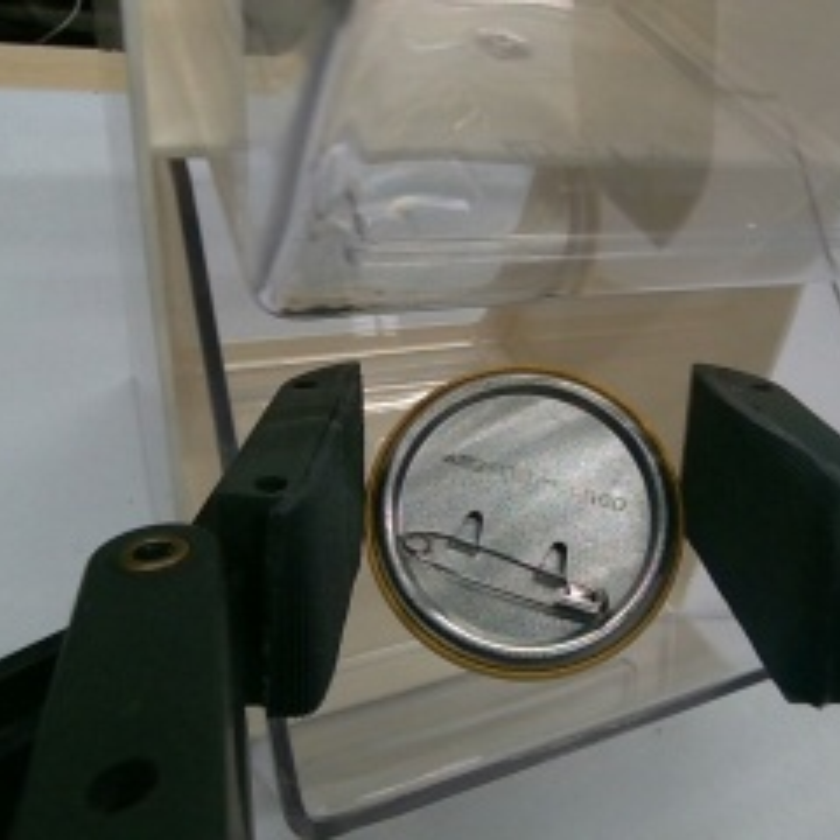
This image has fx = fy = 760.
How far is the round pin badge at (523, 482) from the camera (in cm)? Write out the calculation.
Actual size ≈ 4.2 cm
Opposite edges: (523, 372), (523, 677)
Apparent size = 677 − 372 = 305 px
Distance from the camera = focal length × actual size / apparent size = 760 × 4.2 / 305 = 10.5 cm
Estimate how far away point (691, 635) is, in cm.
22.0
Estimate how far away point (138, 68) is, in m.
0.10
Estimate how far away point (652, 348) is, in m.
0.22
